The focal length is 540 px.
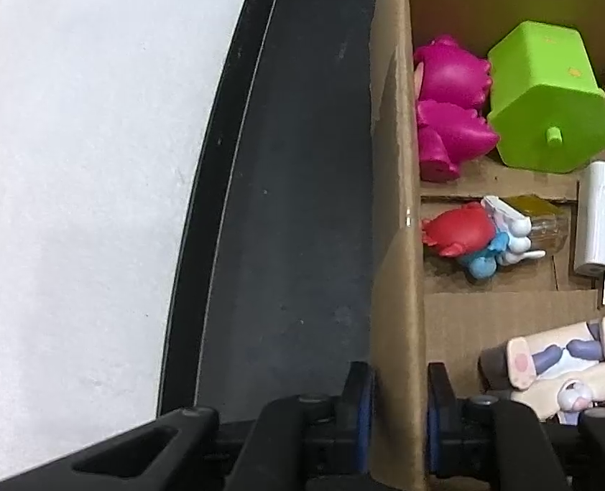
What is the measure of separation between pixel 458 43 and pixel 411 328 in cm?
16.6

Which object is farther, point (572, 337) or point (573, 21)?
point (573, 21)

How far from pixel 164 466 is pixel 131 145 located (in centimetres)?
22.1

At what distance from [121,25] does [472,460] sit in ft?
1.02

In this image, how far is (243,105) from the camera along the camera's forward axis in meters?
0.26

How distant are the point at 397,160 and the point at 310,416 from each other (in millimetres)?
69

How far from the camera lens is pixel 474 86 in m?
0.21

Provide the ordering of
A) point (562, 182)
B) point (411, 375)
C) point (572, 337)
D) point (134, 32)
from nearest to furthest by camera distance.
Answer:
point (411, 375) → point (572, 337) → point (562, 182) → point (134, 32)

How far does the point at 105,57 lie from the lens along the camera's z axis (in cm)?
29.4

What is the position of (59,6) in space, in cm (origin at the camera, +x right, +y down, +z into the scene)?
(-17.6, -16.2, 31.8)

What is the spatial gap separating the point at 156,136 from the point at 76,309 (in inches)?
3.76

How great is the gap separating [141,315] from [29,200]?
0.10 metres

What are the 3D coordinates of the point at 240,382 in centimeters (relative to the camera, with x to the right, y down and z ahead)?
(-2.7, 5.6, 21.6)

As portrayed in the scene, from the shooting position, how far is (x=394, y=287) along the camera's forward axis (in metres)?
0.14

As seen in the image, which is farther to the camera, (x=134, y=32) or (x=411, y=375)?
(x=134, y=32)

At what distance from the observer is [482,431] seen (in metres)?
0.09

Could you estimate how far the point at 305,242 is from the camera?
0.784ft

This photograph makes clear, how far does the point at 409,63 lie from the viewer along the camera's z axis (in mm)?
143

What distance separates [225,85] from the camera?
0.24m

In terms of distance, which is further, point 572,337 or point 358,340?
point 358,340

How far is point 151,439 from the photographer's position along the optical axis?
0.293 feet

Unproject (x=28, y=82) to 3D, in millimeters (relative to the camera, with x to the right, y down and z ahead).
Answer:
(-178, -101, 297)

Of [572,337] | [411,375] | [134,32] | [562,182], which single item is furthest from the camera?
[134,32]
